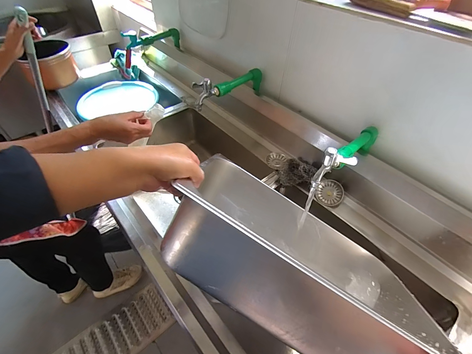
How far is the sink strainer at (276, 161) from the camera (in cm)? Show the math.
Edges: (281, 153), (271, 168)
True size ≈ 5.9 cm
Size in the image = sqrt((281 - 271)^2 + (168 - 153)^2) = 18 px
Focal length ≈ 240 px
Distance from the camera = focal length * true size / size in the image = 240 * 5.9 / 18 = 78.7 cm
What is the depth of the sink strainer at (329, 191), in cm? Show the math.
Edges: (316, 188), (343, 199)
True size ≈ 8.2 cm
Size in the image = sqrt((343 - 316)^2 + (199 - 188)^2) = 29 px
Distance from the camera = focal length * true size / size in the image = 240 * 8.2 / 29 = 67.9 cm
